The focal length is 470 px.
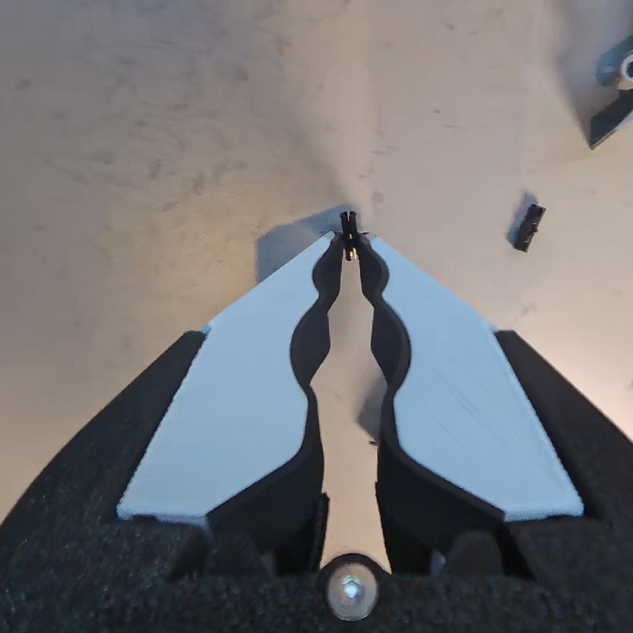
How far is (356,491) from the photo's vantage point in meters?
0.19

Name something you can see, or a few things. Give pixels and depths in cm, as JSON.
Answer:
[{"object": "grey counter", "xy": [99, 27], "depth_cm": 13.7}]

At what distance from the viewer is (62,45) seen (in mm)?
139

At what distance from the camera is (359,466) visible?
0.18m

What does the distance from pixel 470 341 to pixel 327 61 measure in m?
0.10

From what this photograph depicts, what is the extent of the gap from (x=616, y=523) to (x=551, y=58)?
0.14 metres

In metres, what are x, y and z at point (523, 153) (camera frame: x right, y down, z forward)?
(0.068, -0.053, 0.146)

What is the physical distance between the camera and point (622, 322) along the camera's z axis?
16.4 cm

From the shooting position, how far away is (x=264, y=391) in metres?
0.08

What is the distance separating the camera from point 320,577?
55 mm

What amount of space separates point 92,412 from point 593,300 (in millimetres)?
183

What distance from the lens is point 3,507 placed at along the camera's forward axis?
18.9 centimetres

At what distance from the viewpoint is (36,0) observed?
135 millimetres

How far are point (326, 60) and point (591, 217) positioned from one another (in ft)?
0.34

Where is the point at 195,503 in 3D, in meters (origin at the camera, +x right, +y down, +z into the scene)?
(-0.016, 0.025, 0.068)
